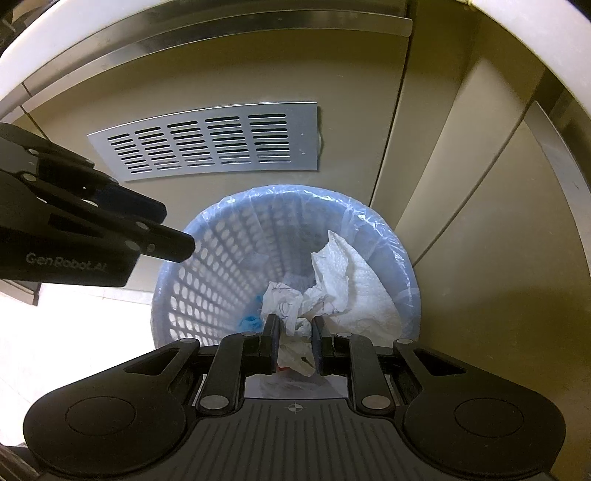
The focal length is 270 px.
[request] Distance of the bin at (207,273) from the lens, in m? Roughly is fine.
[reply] About 0.30 m from the camera.
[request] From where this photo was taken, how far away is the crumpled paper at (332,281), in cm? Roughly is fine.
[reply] 15 cm or so.
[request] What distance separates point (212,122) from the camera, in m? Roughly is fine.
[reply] 0.20 m from the camera.
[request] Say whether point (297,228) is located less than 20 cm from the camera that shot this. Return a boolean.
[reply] false
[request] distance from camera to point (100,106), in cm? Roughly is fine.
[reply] Around 17 cm.
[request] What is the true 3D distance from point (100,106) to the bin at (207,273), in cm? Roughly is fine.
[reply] Just about 21 cm.
